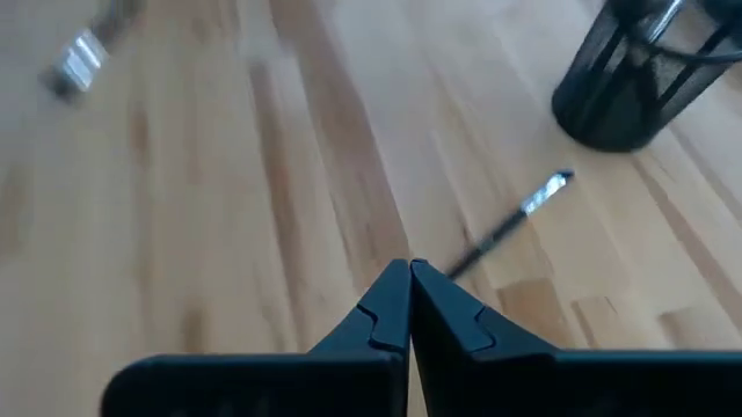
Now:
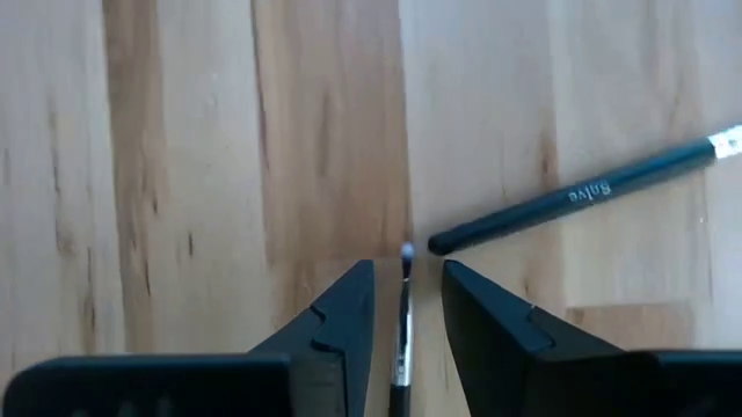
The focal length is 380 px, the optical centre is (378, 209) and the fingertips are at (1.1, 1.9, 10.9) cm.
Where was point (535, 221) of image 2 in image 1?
[468, 261]
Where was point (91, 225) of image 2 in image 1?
[275, 297]
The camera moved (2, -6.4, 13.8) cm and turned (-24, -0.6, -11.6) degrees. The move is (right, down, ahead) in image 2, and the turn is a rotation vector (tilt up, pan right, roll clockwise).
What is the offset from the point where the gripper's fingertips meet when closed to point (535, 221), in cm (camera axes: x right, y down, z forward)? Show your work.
Same point in image 1: (468, 261)
Lens distortion: small
Corrected for the turn = (468, 261) rotated by (24, 0.6, 11.6) degrees = (478, 118)
Parallax in y = 118 − 221 = -103 px
Pixels from centre = 118 − 209 = -91 px
Depth = (focal length × move down − pixels from centre × move ahead) / parallax = (380 × (-6.4) − (-91) × 13.8) / (-103) = (-2432 − (-1255.8)) / (-103) = -1176.2 / (-103) = 11.4 cm
Right of the camera = (x − centre x) × depth / focal length = (535 − 378) × 11.4 / 380 = 4.7 cm
Down from the camera = (y − centre y) × depth / focal length = (221 − 209) × 11.4 / 380 = 0.4 cm
From the fingertips = (right, down, depth) − fingertips = (4.7, 0.4, 11.4) − (1.1, 1.9, 10.9) = (3.6, -1.5, 0.5) cm
Between the fingers? maybe
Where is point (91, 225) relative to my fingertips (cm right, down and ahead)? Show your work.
Same point in image 1: (275, 297)
Lens distortion: small
Corrected for the turn = (275, 297) rotated by (24, 0.6, 11.6) degrees = (280, 114)
Parallax in x = 280 − 91 = 189 px
Pixels from centre = 280 − 378 = -98 px
Depth = (focal length × move right − pixels from centre × move ahead) / parallax = (380 × 2 − (-98) × 13.8) / 189 = (760 − (-1352.4)) / 189 = 2112.4 / 189 = 11.2 cm
Right of the camera = (x − centre x) × depth / focal length = (91 − 378) × 11.2 / 380 = -8.5 cm
Down from the camera = (y − centre y) × depth / focal length = (225 − 209) × 11.2 / 380 = 0.5 cm
From the fingertips = (right, down, depth) − fingertips = (-8.5, 0.5, 11.2) − (1.1, 1.9, 10.9) = (-9.6, -1.4, 0.3) cm
Between the fingers? no
